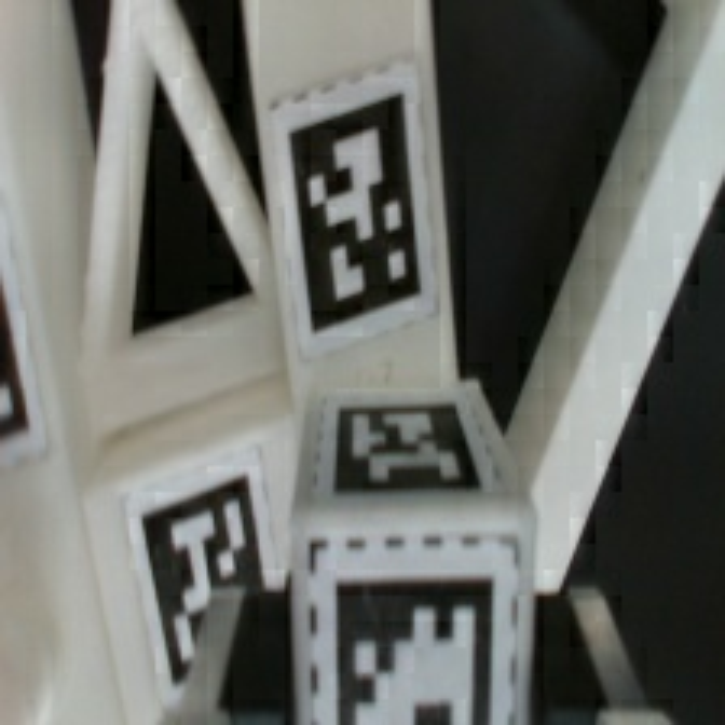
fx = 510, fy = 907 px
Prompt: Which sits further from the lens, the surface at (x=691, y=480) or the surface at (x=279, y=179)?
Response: The surface at (x=691, y=480).

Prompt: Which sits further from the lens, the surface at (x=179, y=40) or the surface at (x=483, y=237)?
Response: The surface at (x=483, y=237).

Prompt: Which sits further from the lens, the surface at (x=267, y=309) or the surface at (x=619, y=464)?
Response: The surface at (x=619, y=464).

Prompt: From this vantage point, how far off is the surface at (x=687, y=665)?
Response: 0.214 metres.

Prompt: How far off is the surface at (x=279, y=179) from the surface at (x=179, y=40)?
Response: 0.028 metres.

